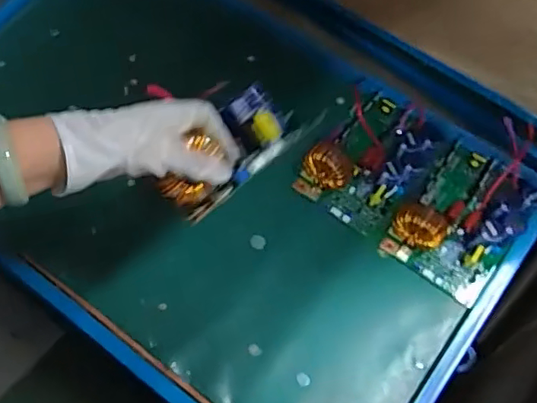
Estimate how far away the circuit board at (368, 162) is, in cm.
78.6
